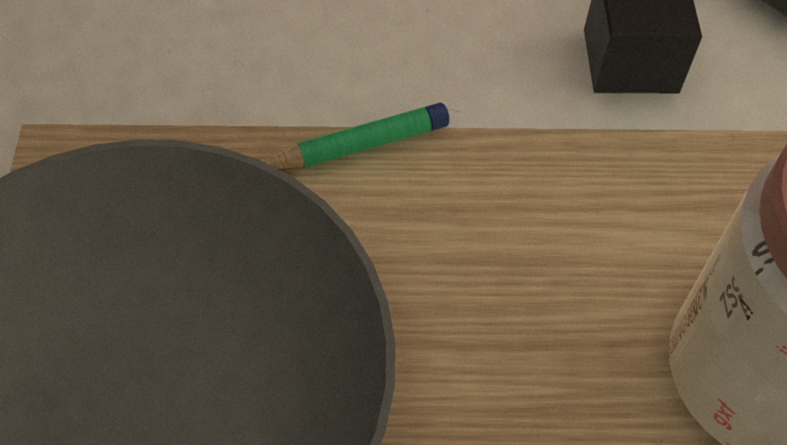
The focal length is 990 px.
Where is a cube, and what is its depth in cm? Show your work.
Pixel: (640, 44)
Endpoints: (587, 46), (698, 46)
Size in the image = 698 − 587 = 111 px
Real size ≈ 5.0 cm
Distance = focal length × real size ÷ size in the image = 990 × 5.0 ÷ 111 = 44.6 cm
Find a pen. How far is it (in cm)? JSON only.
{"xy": [362, 137], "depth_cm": 41.2}
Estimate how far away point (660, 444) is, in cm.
35.3
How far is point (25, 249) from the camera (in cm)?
36.9
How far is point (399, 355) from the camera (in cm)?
37.0
